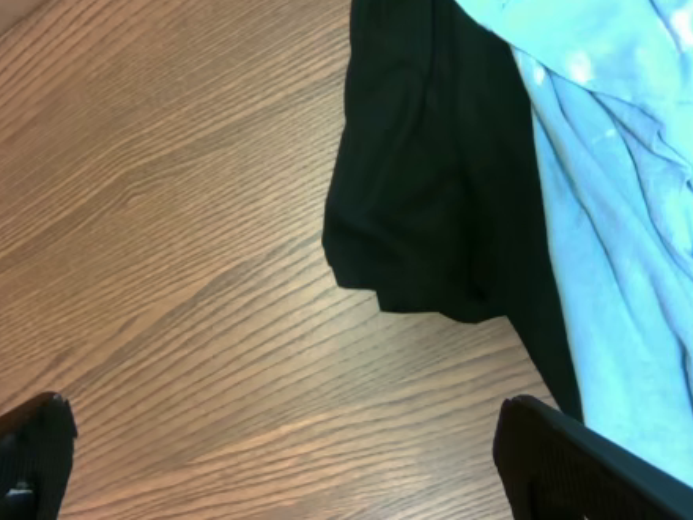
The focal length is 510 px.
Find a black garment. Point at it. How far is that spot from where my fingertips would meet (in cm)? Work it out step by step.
Where the fingertips would meet: at (282, 422), depth ~ 9.5 cm
Black garment: at (433, 222), depth ~ 31.5 cm
Forward = object depth - fingertip depth = 31.5 - 9.5 = 22.0 cm
Right of the fingertips ~ 9.3 cm
Down from the fingertips ~ -4.2 cm
Straight-line distance = sqrt(forward**2 + right**2 + down**2) = sqrt(22.0**2 + 9.3**2 + (-4.2)**2) = 24.3 cm
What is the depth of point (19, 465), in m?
0.077
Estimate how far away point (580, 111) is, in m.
0.281
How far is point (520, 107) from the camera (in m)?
0.298
